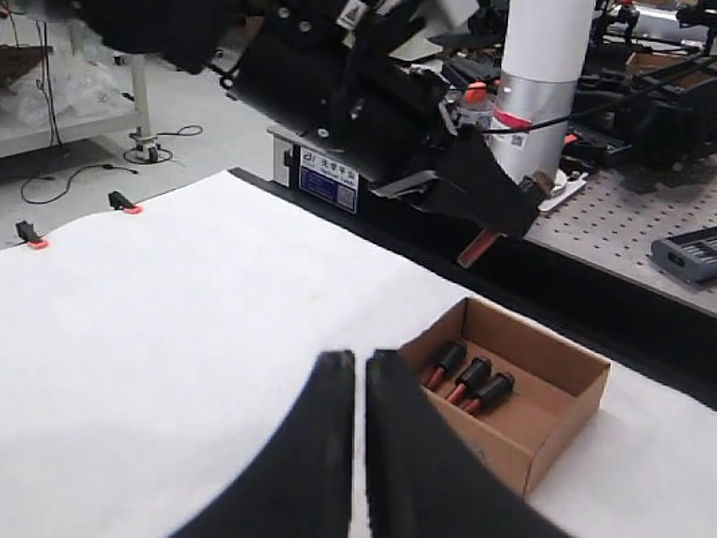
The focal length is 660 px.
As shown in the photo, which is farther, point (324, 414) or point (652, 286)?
point (652, 286)

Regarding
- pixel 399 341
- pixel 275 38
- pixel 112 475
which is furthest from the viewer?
pixel 399 341

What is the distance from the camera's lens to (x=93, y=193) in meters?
2.402

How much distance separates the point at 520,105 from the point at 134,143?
7.722 feet

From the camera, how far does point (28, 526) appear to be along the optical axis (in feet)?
1.599

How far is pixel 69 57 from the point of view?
279.8 cm

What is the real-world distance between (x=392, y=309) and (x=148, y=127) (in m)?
2.325

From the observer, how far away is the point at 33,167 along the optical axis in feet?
8.374

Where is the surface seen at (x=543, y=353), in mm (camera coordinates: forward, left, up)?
(623, -173, -79)

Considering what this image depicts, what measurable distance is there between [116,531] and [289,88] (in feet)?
1.126

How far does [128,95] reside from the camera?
2.852m

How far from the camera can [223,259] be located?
781mm

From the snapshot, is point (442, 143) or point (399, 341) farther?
point (399, 341)

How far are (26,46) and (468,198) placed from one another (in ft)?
9.442

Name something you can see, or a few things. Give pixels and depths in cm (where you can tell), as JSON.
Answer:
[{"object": "box", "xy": [553, 426]}, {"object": "white robot column", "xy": [550, 19], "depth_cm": 72.1}]

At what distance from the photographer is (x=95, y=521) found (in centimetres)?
49.3

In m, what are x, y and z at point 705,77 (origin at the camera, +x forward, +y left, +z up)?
(1.003, -0.536, 0.296)

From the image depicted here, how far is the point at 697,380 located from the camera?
658 mm
